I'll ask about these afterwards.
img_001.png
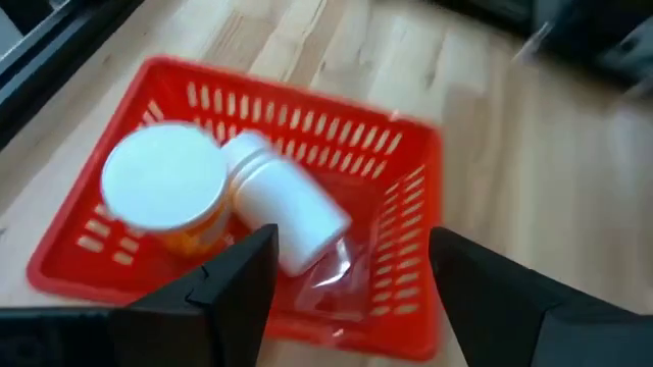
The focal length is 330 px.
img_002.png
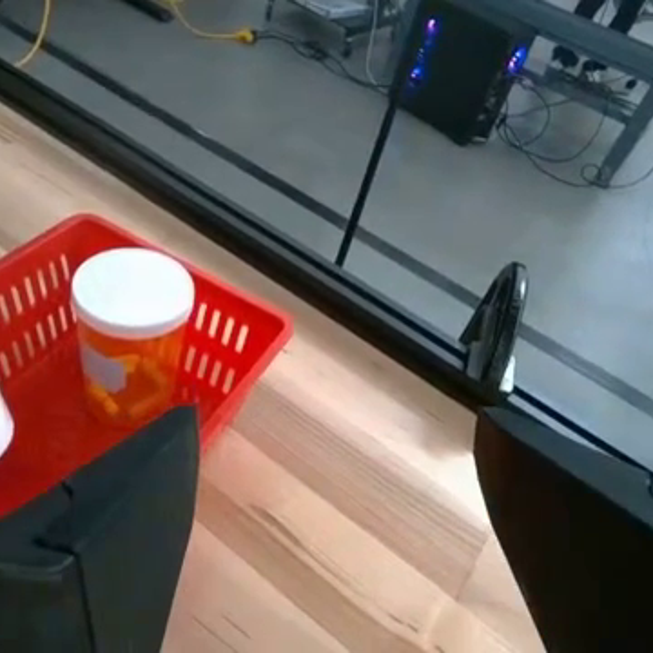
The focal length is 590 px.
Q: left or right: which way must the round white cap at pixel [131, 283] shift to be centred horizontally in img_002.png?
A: right
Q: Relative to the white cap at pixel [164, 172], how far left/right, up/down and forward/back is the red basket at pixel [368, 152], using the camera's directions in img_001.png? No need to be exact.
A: right by 0.08m, up by 0.01m, forward by 0.07m
